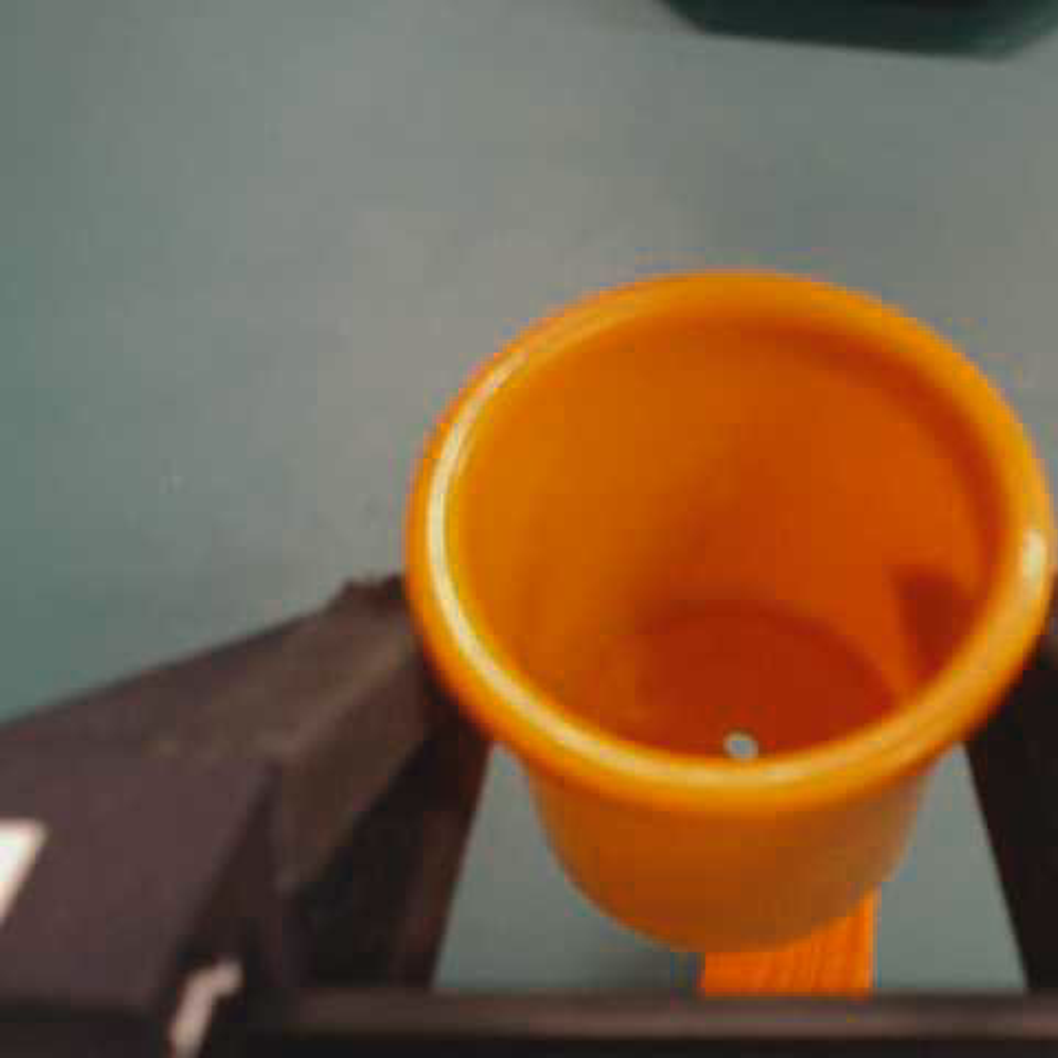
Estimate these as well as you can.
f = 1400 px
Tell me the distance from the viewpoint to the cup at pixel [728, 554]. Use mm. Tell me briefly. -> Roughly 155 mm.
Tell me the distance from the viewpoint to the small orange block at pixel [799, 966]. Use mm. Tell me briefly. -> Roughly 198 mm.
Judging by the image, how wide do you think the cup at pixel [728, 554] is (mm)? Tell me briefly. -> roughly 49 mm
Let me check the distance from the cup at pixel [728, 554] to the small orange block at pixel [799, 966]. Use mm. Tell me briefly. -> Approximately 74 mm.
